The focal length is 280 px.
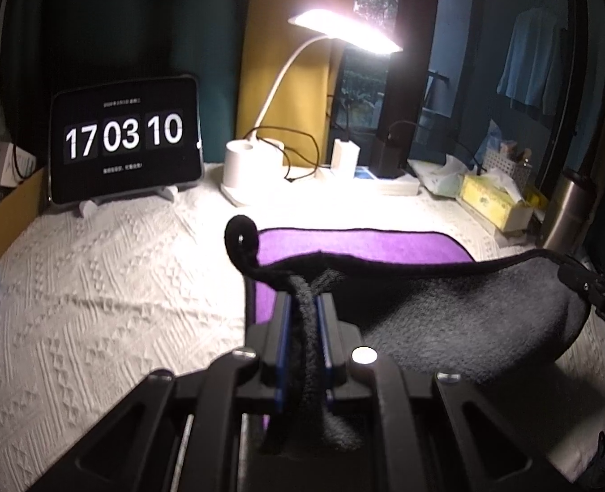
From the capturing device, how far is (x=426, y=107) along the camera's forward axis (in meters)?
2.051

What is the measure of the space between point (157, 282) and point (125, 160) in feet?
0.709

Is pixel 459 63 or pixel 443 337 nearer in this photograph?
pixel 443 337

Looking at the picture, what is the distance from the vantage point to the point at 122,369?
15.8 centimetres

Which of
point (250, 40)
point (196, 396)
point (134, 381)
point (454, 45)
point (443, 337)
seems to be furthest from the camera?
point (454, 45)

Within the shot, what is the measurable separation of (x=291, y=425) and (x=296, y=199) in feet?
1.129

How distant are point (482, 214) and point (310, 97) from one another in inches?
13.99

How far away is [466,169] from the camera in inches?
19.30

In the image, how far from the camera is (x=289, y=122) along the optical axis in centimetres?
41.1

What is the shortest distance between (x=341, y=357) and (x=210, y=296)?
0.606 feet

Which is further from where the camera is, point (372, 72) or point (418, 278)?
point (372, 72)

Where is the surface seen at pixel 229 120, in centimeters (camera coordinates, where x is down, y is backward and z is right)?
(-21.2, -42.2, -12.5)

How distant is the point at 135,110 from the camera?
31.7 cm

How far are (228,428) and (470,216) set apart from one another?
52.9cm

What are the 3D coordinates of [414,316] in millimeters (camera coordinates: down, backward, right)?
(38, -136, 60)

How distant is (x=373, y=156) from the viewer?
0.464 m

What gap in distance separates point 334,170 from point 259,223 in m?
0.174

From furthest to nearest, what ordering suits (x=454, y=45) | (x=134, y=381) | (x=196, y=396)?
(x=454, y=45) > (x=134, y=381) > (x=196, y=396)

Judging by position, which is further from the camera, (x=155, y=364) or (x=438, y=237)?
(x=438, y=237)

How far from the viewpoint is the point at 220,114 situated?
41.1 centimetres

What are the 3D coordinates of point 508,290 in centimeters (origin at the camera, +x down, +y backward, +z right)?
(3.6, -16.6, 15.8)

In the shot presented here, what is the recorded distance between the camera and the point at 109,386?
14.4 centimetres

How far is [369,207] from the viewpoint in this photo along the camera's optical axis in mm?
417
